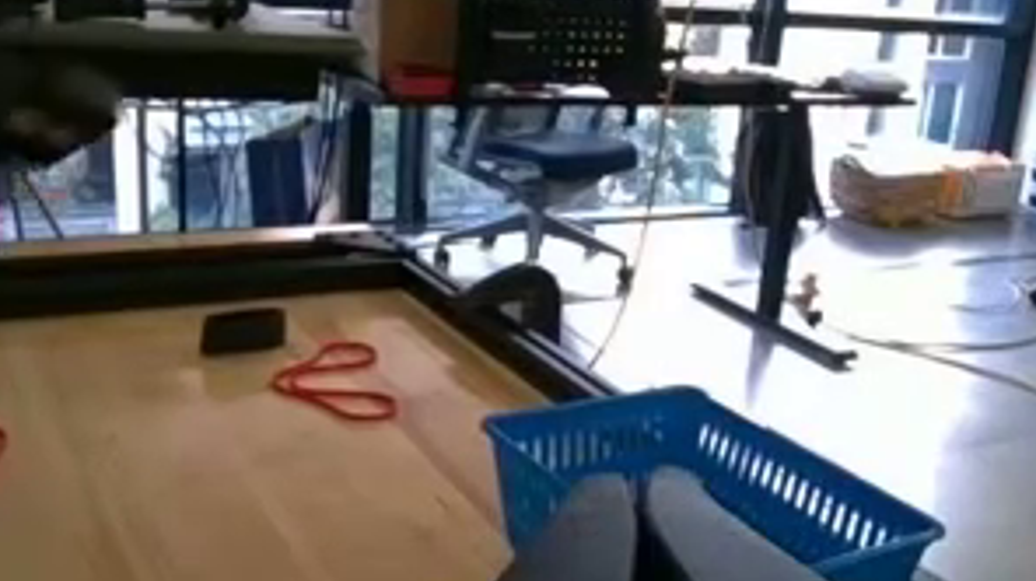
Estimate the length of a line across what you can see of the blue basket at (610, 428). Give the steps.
Physical span ≈ 17.1 cm
Edges: (494, 447), (944, 534)
Span in pixels = √((944 - 494)² + (534 - 447)²) = 458 px
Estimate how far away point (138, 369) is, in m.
0.643
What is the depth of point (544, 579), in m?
0.079
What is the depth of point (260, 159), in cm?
302.4
